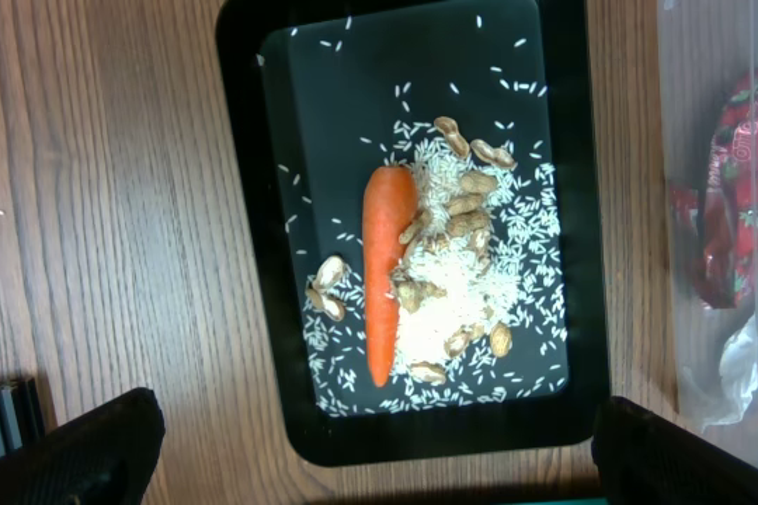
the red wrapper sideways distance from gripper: right by 7 in
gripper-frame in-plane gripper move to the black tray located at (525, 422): right by 4 in; down by 6 in
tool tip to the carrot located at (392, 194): 7 in
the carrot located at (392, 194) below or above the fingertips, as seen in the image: above
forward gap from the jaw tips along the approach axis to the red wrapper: 5 in
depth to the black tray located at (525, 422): 11 in
